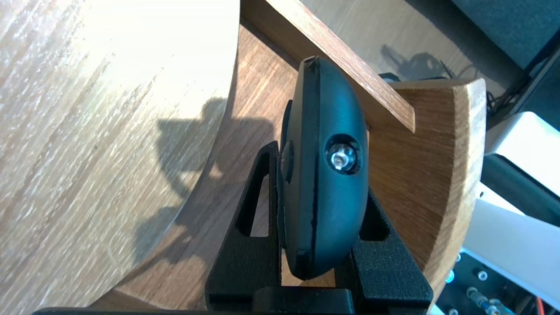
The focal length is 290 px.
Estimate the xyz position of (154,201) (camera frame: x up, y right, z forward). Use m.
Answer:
(-0.022, -0.066, 0.148)

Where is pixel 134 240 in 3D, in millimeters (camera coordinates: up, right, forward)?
(-43, -77, 149)

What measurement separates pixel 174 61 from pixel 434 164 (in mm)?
170

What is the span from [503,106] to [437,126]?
175 millimetres

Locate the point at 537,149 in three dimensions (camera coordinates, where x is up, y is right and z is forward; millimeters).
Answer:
(9, 251, 280)

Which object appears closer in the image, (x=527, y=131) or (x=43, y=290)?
(x=43, y=290)

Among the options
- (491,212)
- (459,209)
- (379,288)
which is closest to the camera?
(379,288)

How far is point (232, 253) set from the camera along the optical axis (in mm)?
82

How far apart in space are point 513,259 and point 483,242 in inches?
1.08

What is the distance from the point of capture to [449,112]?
17.3 centimetres

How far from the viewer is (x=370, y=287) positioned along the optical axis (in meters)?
0.07

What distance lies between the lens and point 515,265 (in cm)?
19.8

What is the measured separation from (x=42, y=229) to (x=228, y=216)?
0.14 metres

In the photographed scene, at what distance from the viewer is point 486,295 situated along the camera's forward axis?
0.30 meters

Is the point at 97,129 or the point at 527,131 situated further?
the point at 527,131

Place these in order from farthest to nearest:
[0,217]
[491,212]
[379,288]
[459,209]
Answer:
[491,212] → [459,209] → [0,217] → [379,288]

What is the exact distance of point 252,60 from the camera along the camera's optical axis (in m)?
0.23

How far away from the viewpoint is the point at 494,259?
8.42 inches

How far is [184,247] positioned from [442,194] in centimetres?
20.9

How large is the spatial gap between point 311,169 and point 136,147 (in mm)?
113

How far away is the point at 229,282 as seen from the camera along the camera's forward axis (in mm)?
73

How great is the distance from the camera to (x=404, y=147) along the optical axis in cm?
21.8

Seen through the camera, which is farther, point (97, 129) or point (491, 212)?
point (491, 212)
